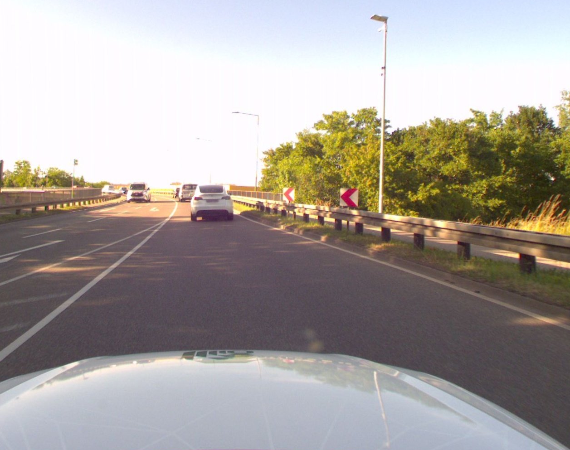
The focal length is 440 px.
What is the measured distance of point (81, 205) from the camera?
31744 mm

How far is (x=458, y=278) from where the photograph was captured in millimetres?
7450

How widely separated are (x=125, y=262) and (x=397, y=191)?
22.6m

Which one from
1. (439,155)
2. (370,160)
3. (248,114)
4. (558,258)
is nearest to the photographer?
(558,258)

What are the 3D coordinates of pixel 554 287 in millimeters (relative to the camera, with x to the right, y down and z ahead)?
(3347, 750, 6409)

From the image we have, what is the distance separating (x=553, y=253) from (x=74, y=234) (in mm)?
12922

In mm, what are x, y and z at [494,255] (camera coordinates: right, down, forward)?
(4241, 572, 10189)

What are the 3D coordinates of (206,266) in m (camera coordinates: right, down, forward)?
(-1.56, 0.79, 8.39)

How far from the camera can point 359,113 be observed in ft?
137

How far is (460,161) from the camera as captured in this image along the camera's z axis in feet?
124

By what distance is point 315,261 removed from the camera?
9127mm

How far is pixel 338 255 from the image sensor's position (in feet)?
33.0

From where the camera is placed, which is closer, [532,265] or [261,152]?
[532,265]

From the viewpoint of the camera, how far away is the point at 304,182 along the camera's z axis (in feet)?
91.9

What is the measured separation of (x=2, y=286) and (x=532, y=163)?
158 feet

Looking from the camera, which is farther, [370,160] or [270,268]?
[370,160]

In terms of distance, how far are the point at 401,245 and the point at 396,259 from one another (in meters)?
1.20

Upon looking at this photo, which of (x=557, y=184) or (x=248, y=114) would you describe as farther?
(x=557, y=184)

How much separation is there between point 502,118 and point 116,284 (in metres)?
47.5

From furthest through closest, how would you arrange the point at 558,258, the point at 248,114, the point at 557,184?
the point at 557,184 → the point at 248,114 → the point at 558,258

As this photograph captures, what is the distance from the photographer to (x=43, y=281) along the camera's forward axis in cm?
681

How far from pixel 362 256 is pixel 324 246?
66.0 inches

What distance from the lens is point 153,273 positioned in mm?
7701
